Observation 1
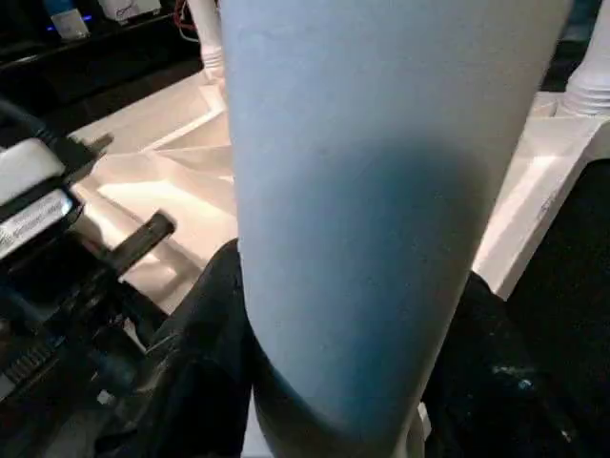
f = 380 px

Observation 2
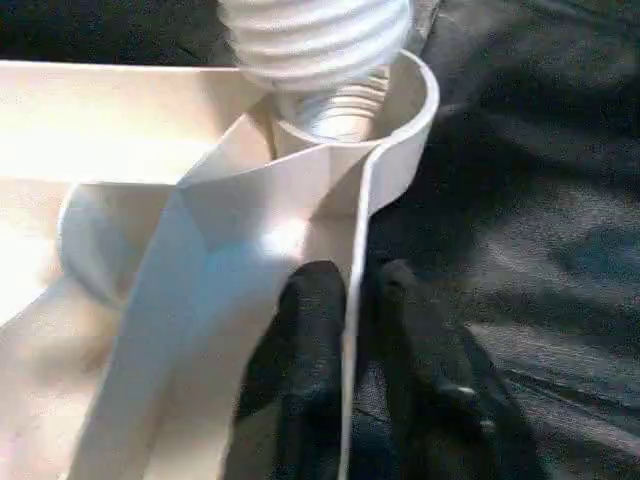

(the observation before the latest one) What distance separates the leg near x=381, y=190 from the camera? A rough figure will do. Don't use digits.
five centimetres
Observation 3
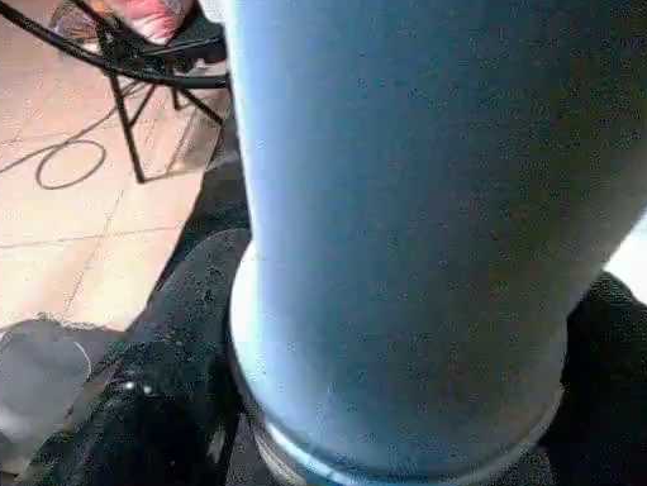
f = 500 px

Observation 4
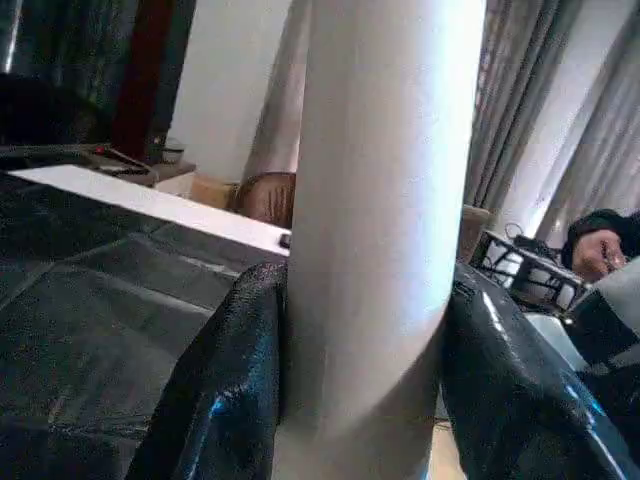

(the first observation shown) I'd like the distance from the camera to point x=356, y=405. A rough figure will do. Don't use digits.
seven centimetres
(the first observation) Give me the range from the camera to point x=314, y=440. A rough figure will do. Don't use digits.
seven centimetres
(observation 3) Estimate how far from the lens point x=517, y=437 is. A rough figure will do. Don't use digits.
seven centimetres
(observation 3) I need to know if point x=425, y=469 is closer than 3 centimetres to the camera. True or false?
false
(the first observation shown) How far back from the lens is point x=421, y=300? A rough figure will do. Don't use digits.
six centimetres
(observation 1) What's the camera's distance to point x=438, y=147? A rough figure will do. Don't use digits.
four centimetres
